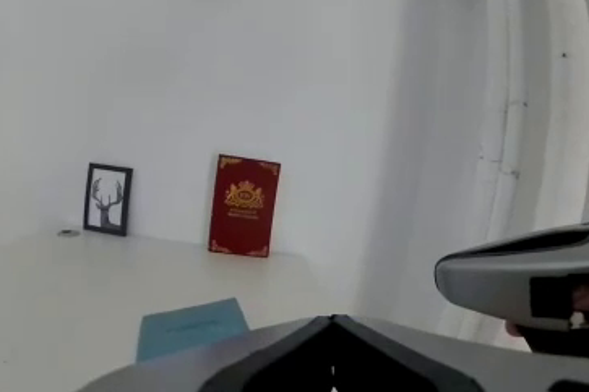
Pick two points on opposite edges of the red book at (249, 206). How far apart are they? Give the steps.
True span: about 17.1 cm
Edge pixels: (212, 202), (274, 210)
Span in pixels = sqrt((274 - 212)^2 + (210 - 202)^2) = 63 px
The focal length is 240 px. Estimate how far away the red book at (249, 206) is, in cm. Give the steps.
Depth = focal length * true span / span in pixels = 240 * 17.1 / 63 = 65.1 cm
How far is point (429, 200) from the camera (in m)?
0.82
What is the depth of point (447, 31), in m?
0.79
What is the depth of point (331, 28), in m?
0.70
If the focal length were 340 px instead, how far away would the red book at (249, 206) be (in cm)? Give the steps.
Depth = focal length * true span / span in pixels = 340 * 17.1 / 63 = 92.3 cm
